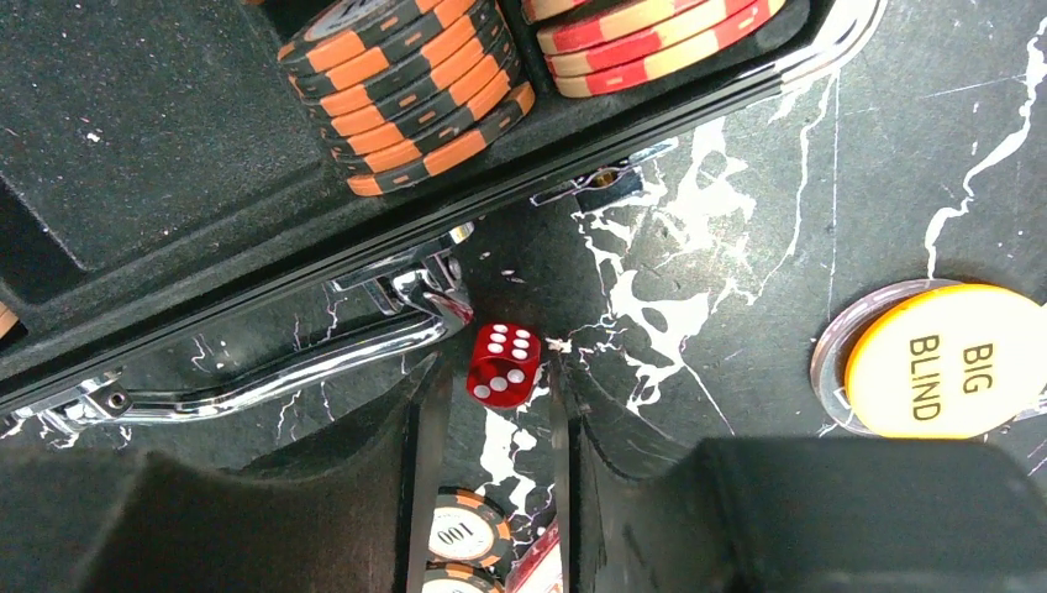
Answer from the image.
What's the distance to the single translucent red die located at (x=504, y=365) from the camera position? I need it in m. Leave out the unit.
0.150
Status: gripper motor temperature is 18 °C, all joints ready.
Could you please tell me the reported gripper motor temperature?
The gripper motor temperature is 18 °C.
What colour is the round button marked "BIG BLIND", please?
Yellow
Does the single translucent red die located at (x=504, y=365) have a width larger than 0.04 m?
No
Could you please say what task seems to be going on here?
The gripper seems to be about to pick up a small red die.
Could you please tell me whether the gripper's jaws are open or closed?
Slightly open
